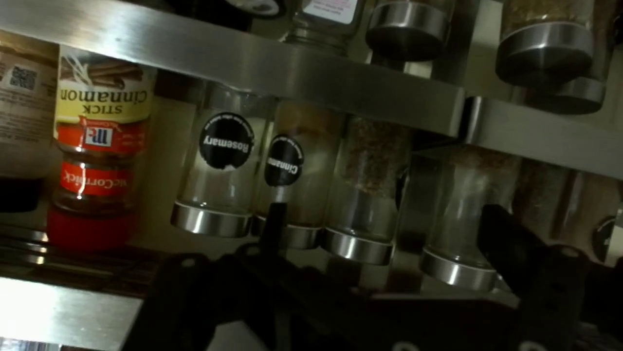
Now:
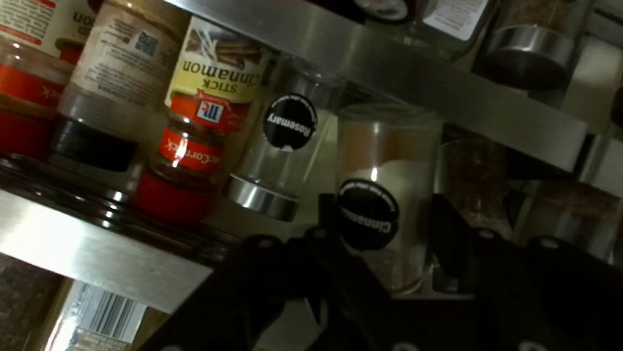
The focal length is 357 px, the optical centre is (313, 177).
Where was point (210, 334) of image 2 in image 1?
on the gripper
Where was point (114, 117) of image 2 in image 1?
[4, 158]
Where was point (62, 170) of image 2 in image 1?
out of view
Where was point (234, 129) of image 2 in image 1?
[134, 149]
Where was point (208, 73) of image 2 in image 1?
[86, 98]
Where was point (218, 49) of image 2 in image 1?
[91, 73]
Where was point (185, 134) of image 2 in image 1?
[82, 163]
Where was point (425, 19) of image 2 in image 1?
[305, 9]
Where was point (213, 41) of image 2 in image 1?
[84, 65]
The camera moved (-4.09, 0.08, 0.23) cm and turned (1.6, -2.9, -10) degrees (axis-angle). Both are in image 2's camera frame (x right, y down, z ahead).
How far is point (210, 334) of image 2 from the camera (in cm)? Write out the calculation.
Same point in image 1: it moves with the camera, so can't triangulate
Estimated depth ≈ 8.2 cm
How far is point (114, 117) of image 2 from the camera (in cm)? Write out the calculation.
Same point in image 1: (4, 158)
Lens distortion: small
With the camera's turn undone = (4, 158) rotated by (-1.6, 2.9, 10) degrees = (42, 119)
Shift in x = 42 − 114 = -72 px
Pixels from centre = 42 − 313 = -271 px
Depth = (focal length × move right − pixels from centre × move ahead) ÷ shift = (357 × (-4.09) − (-271) × 0.23) ÷ (-72) = (-1460.13 − (-62.33)) ÷ (-72) = -1397.8 ÷ (-72) = 19.4 cm
